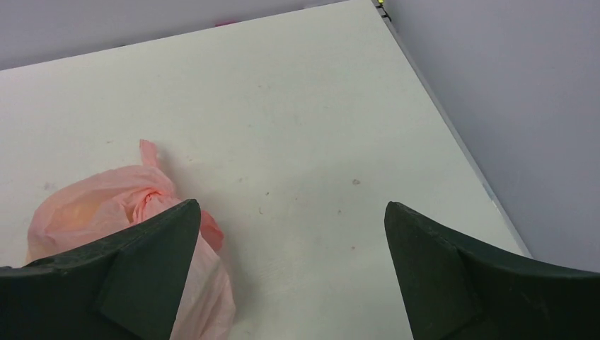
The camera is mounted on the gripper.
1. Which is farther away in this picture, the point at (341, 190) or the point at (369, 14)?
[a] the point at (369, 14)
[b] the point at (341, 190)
[a]
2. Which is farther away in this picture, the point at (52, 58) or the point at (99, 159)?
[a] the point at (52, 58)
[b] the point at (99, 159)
[a]
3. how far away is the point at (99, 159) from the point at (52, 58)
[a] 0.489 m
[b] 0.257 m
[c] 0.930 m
[b]
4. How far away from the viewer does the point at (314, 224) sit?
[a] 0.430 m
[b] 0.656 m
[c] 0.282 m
[a]
